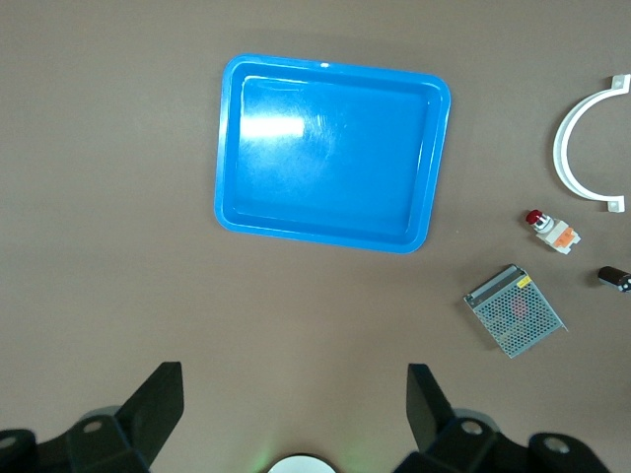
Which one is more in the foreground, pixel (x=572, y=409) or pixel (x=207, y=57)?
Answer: pixel (x=207, y=57)
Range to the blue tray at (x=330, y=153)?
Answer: 59.7 cm
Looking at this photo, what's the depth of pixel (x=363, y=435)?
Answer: 70.1 cm
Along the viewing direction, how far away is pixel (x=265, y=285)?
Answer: 64.9 cm
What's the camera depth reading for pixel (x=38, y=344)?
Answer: 69.4 cm
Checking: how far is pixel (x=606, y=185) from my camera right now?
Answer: 58.8 cm
